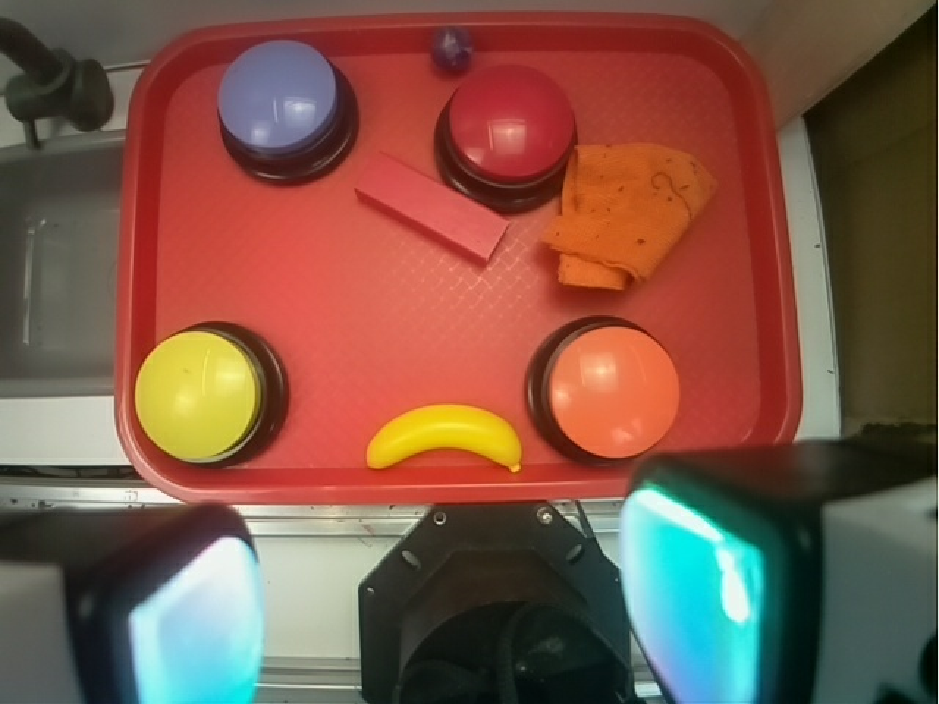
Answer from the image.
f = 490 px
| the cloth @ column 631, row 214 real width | 7.8 centimeters. |
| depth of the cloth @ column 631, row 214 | 28.4 centimeters. |
